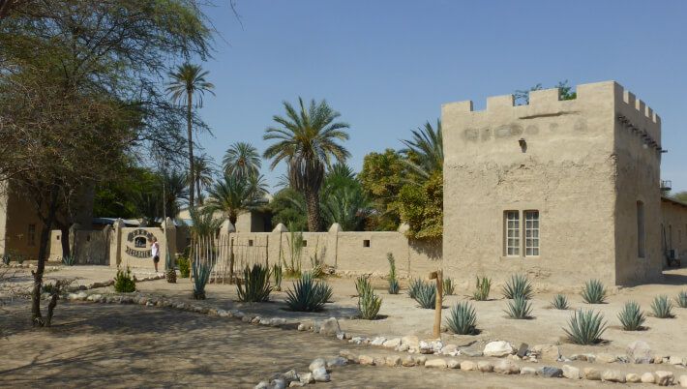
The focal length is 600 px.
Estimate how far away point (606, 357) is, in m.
8.645
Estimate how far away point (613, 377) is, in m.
7.637
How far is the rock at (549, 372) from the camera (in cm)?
779.3
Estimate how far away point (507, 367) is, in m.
7.996
